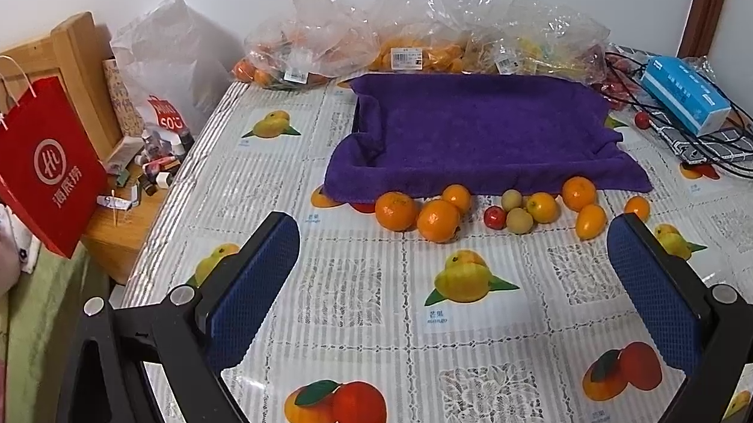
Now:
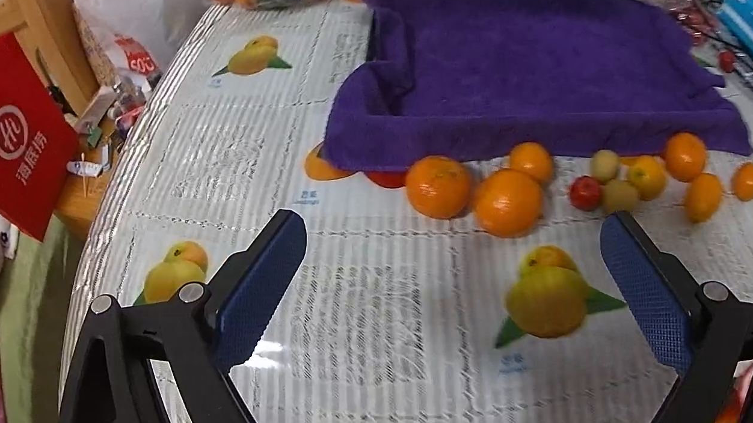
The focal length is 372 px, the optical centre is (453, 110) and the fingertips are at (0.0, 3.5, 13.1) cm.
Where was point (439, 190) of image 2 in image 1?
[394, 211]
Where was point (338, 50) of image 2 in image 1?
[333, 124]
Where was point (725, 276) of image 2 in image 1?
[607, 277]
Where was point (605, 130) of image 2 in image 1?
[512, 176]
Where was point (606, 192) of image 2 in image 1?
[508, 217]
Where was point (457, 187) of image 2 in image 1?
[406, 210]
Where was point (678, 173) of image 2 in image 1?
[571, 205]
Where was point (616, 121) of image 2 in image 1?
[519, 170]
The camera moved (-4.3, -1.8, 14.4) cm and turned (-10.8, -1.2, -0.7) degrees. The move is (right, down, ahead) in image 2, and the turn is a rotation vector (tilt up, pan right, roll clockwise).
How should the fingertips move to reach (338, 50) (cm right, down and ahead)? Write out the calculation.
In image 1: (333, 124)
Lens distortion: small
Corrected for the turn = (333, 124) rotated by (10.8, 1.2, 0.7) degrees = (341, 52)
Parallax in x = 341 - 338 = 3 px, too small to triangulate
Estimated depth: about 35.0 cm
Right of the camera: about -11.4 cm
Down from the camera: about -5.9 cm
Offset = (right, down, depth) - fingertips = (-11.4, -5.9, 35.0) - (0.0, 3.5, 13.1) = (-11.4, -9.4, 21.9) cm
Would closing now pinch that exact spot? no
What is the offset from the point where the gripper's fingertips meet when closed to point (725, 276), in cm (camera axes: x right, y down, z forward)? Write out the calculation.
In image 1: (607, 277)
Lens distortion: too large to triangulate
Estimated depth: about 20.0 cm
Right of the camera: about 20.2 cm
Down from the camera: about 12.3 cm
Offset = (right, down, depth) - fingertips = (20.2, 12.3, 20.0) - (0.0, 3.5, 13.1) = (20.2, 8.8, 6.9) cm
Would closing now pinch that exact spot? no
